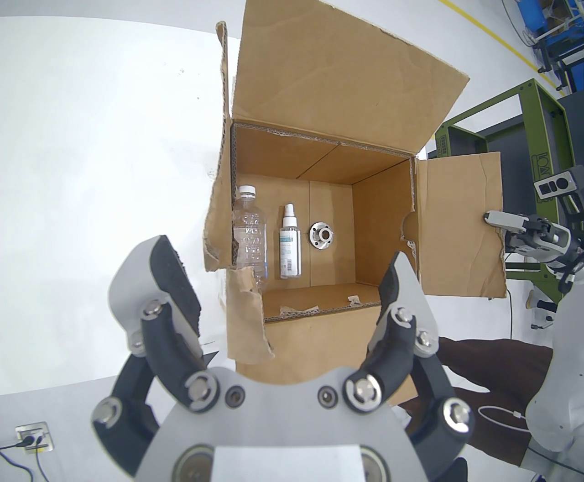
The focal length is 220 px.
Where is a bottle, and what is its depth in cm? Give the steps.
Position in the image: (290, 260)
Edge pixels: (288, 203), (291, 277)
Apparent size = √((291 − 288)² + (277 − 203)²) = 74 px
Actual size ≈ 13.8 cm
Depth = focal length × actual size ÷ apparent size = 220 × 13.8 ÷ 74 = 41.0 cm
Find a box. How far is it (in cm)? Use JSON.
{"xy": [337, 104], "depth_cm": 26.0}
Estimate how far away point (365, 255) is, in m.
0.465
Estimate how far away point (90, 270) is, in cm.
31.5
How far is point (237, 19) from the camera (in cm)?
106.6
